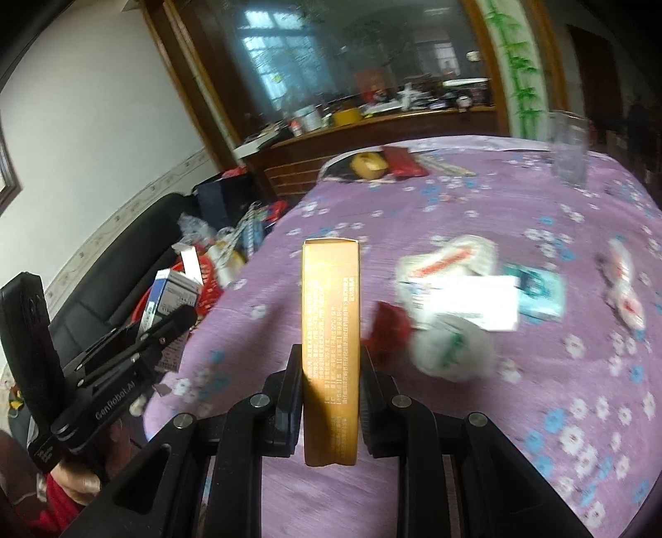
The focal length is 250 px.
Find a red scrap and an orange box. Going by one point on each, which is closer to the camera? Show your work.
Red scrap: at (389, 327), depth: about 20.1 cm
Orange box: at (331, 327), depth: about 10.0 cm
Depths: 10.0 < 20.1
Closer to the camera: orange box
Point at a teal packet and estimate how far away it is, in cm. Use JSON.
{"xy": [542, 294], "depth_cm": 18.0}
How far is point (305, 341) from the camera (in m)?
0.100
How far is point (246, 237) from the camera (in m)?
1.082
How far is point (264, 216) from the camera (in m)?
1.151
